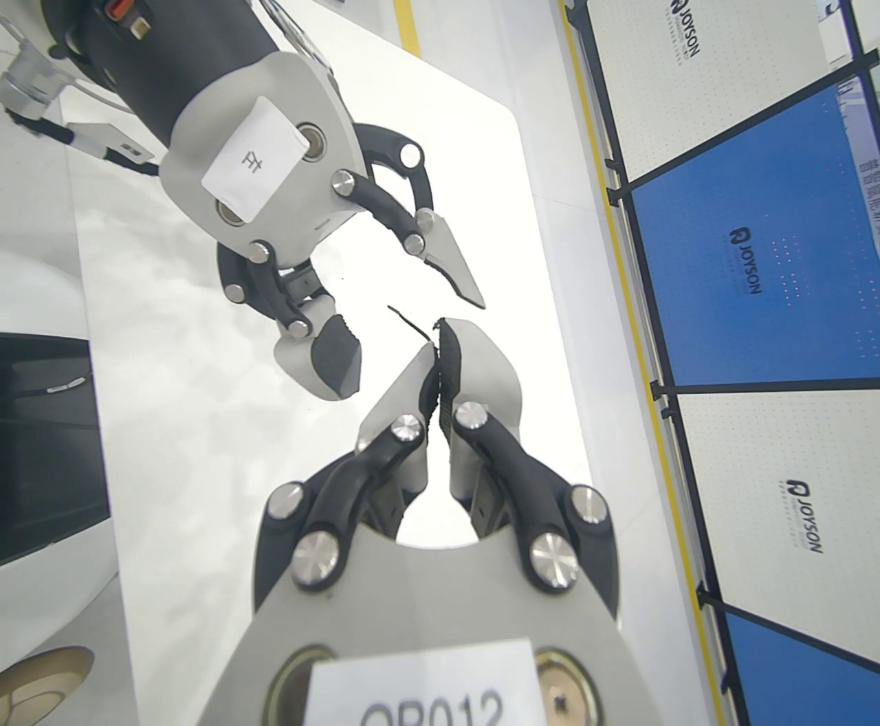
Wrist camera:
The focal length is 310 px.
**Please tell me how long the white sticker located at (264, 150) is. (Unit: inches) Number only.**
1.5

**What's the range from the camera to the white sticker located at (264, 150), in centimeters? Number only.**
10.8

